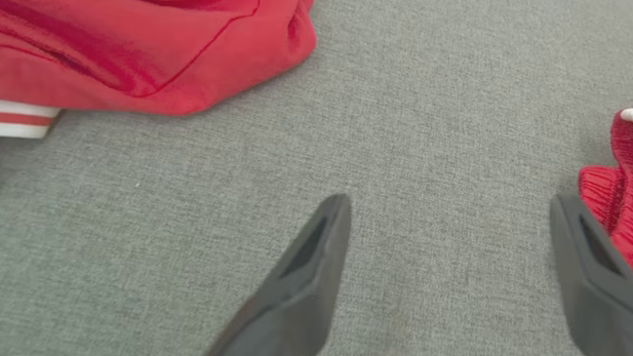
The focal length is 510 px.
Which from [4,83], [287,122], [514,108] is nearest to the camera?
[4,83]

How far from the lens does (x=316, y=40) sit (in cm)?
23.9

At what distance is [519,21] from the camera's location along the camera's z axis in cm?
28.9

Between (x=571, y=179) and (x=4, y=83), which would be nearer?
(x=4, y=83)

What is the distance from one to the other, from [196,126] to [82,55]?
44 millimetres

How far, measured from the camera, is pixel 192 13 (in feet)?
0.699

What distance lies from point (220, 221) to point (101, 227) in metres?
0.037

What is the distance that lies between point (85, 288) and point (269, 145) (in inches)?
3.06

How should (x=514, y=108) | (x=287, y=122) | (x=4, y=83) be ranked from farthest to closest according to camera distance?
(x=514, y=108), (x=287, y=122), (x=4, y=83)

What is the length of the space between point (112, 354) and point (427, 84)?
16.6cm

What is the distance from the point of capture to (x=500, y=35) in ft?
0.902

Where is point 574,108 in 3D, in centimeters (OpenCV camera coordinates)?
(13.6, -3.7, 24.7)

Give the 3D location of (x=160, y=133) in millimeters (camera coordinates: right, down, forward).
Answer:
(-57, -17, 209)

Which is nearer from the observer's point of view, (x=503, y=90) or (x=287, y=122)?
(x=287, y=122)

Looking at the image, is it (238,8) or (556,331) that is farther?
(238,8)

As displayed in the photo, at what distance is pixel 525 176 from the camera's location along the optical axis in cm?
21.8

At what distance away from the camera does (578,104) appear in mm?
249

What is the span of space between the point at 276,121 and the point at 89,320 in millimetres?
95

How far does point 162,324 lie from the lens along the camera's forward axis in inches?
6.89

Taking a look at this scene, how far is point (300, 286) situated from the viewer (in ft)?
0.277

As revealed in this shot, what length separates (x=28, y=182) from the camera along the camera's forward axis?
19.5cm

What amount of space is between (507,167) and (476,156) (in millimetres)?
15

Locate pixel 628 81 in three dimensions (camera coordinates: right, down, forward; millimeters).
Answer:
(187, -59, 271)
